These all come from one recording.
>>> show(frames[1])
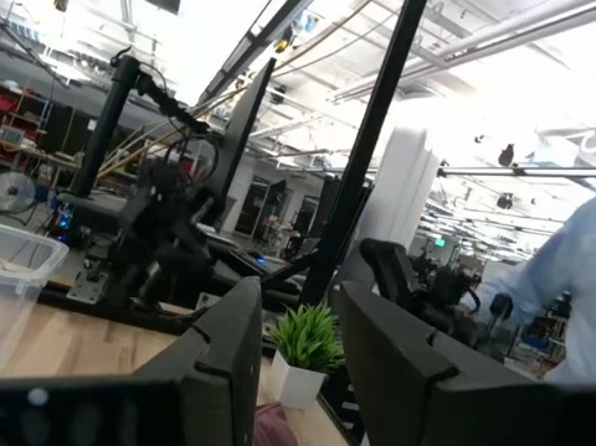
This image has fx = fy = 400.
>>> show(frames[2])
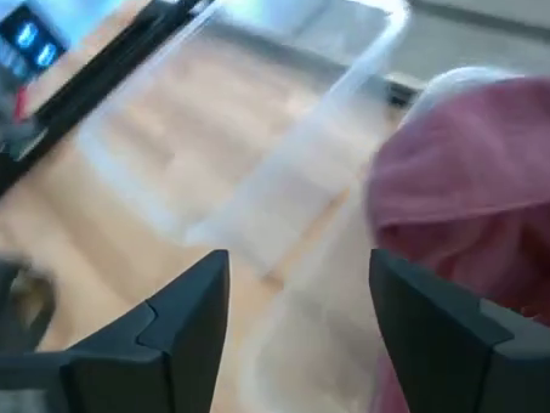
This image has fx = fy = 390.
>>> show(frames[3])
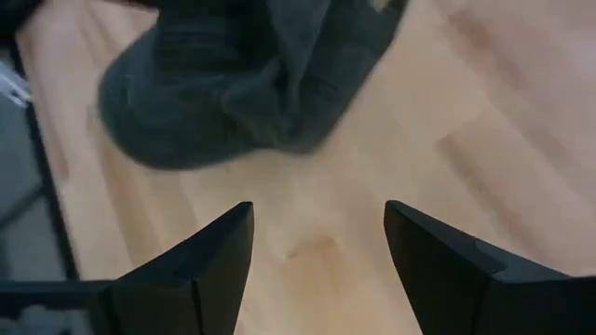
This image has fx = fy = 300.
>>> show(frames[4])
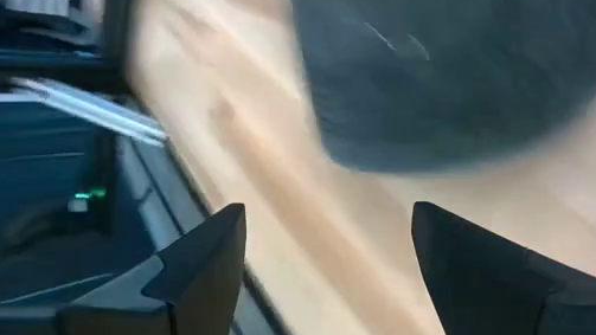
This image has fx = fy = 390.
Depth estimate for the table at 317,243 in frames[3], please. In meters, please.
0.21m
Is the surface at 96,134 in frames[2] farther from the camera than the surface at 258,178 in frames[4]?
Yes
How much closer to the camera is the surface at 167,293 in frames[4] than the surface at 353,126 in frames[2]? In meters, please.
0.38m
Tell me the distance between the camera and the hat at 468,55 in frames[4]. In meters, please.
0.15m
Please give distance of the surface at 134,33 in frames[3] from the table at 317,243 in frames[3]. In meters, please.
0.28m
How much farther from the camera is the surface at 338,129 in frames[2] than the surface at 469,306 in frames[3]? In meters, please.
0.38m
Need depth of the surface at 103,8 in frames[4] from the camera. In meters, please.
0.40m
